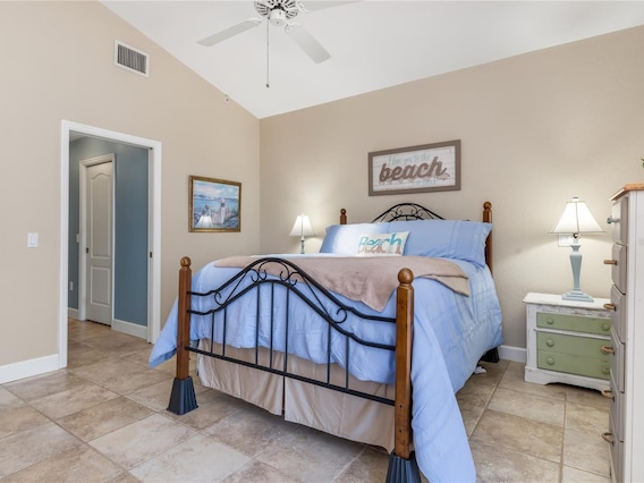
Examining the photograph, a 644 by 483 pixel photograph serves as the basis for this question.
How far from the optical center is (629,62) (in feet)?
9.41

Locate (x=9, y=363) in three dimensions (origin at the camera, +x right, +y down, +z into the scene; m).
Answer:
(-2.36, 0.92, 2.81)

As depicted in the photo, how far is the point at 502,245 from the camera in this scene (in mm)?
3349

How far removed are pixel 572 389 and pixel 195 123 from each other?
13.9 ft

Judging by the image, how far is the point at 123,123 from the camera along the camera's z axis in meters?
3.52

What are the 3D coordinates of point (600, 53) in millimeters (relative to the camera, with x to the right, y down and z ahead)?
(2159, -1457, 2963)

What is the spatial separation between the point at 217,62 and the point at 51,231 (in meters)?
2.31

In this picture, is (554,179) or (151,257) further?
(151,257)

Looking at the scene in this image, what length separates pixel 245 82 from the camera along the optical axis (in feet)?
13.9

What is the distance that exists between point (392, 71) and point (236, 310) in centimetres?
283

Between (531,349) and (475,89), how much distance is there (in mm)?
2293

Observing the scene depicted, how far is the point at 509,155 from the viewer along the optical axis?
331cm

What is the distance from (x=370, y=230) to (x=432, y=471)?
239 cm

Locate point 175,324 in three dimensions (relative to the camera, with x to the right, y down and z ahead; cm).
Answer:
(-92, 52, 235)

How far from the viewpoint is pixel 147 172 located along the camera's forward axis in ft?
13.3

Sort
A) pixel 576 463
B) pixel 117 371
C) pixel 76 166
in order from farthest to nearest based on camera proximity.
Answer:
1. pixel 76 166
2. pixel 117 371
3. pixel 576 463

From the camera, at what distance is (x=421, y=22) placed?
120 inches

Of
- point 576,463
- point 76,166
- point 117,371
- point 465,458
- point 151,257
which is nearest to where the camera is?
point 465,458

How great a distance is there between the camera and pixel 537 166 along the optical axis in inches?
126

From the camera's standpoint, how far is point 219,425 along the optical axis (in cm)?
213

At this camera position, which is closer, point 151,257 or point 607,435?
point 607,435

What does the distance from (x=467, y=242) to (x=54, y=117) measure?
3504mm

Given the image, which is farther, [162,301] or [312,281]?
[162,301]
